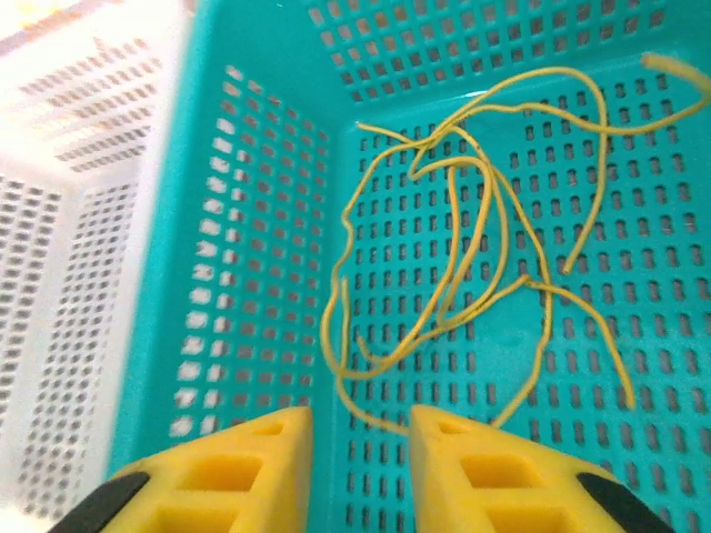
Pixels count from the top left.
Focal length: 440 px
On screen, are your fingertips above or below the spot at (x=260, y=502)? above
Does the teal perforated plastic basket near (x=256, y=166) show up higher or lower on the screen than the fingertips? higher
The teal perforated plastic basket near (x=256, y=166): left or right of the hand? left
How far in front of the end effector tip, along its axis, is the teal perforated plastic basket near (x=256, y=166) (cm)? 15.3 centimetres
